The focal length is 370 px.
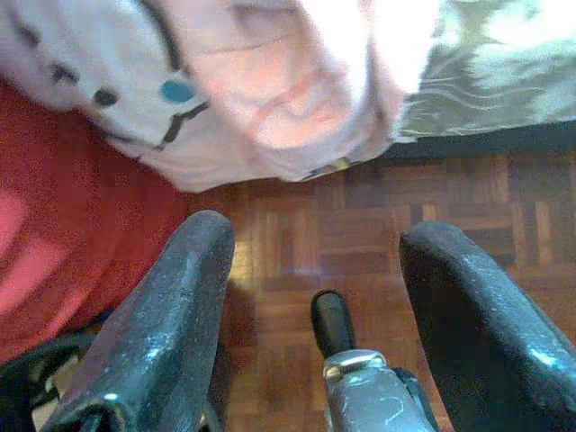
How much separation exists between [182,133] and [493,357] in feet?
0.880

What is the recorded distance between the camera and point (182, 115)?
261 mm

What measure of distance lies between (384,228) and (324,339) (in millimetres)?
235

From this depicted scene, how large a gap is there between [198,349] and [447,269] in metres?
0.053

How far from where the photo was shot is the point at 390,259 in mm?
684

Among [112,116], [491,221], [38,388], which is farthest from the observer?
[491,221]

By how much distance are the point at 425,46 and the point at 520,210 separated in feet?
1.909

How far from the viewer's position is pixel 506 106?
305 mm

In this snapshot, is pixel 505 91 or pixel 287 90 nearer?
pixel 287 90

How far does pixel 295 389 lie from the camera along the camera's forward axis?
2.276 ft

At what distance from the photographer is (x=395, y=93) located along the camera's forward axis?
0.723 ft

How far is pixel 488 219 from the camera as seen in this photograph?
680 mm

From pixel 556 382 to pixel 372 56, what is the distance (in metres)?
0.197

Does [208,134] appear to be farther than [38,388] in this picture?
No

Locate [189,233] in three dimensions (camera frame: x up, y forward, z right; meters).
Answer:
(-0.004, 0.084, -0.024)

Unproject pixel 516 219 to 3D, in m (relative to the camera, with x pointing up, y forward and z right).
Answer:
(-0.004, 0.679, 0.430)

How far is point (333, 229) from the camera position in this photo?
687 mm

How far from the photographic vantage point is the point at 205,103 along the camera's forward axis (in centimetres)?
24.5

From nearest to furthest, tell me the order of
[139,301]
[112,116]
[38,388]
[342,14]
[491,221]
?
[139,301] → [342,14] → [112,116] → [38,388] → [491,221]

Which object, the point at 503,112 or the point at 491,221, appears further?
the point at 491,221

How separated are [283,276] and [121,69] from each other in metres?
0.519

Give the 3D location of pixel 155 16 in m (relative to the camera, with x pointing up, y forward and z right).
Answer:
(0.110, 0.195, -0.074)

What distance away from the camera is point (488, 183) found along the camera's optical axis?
67.8 cm
